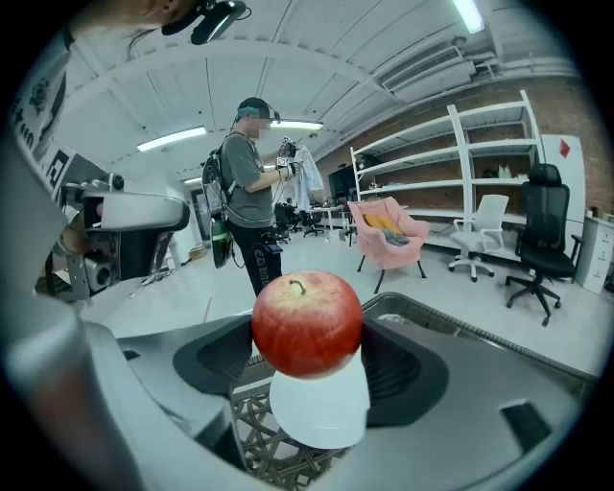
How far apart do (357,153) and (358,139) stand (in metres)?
0.930

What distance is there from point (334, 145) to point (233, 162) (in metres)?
3.915

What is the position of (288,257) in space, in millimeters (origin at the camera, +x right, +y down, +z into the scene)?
(-352, 224, 2572)

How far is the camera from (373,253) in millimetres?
1296

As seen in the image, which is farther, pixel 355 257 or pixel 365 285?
pixel 355 257

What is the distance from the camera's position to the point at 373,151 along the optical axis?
237.7cm

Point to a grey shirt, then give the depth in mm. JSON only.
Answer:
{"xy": [252, 176], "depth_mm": 720}

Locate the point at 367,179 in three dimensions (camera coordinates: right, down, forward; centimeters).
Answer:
(129.1, -140.6, 283.2)

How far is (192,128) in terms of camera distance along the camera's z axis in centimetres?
141.2

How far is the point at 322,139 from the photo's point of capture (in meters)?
3.476

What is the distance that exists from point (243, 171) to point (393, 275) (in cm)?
162.9

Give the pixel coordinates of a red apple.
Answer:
(308, 324)

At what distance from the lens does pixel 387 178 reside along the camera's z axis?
8.407ft

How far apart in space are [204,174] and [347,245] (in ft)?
7.934

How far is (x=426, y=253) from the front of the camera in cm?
170.7

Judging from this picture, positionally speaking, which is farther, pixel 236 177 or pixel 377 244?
pixel 377 244

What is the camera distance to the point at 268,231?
2.933ft

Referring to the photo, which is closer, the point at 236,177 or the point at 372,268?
the point at 236,177

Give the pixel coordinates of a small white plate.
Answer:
[321, 414]

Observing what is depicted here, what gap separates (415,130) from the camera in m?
1.436
